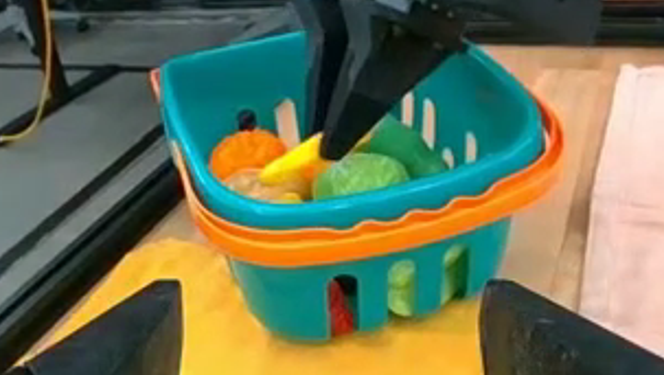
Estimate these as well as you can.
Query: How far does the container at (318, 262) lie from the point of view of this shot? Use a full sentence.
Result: From the lens, the container at (318, 262) is about 27.7 centimetres away.
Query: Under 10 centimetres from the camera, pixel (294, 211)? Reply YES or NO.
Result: NO
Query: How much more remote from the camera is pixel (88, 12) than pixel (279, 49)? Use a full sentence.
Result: The difference in camera distance, pixel (88, 12) minus pixel (279, 49), is 329.7 centimetres.
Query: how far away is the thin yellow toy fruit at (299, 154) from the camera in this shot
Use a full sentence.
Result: The thin yellow toy fruit at (299, 154) appears at a camera distance of 37.4 centimetres.
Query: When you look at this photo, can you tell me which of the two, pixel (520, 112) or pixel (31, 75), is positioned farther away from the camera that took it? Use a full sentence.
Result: Comparing pixel (31, 75) and pixel (520, 112), the more distant object is pixel (31, 75).
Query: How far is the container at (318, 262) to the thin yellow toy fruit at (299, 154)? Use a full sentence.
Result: The vector from the container at (318, 262) to the thin yellow toy fruit at (299, 154) has a length of 10.8 centimetres.
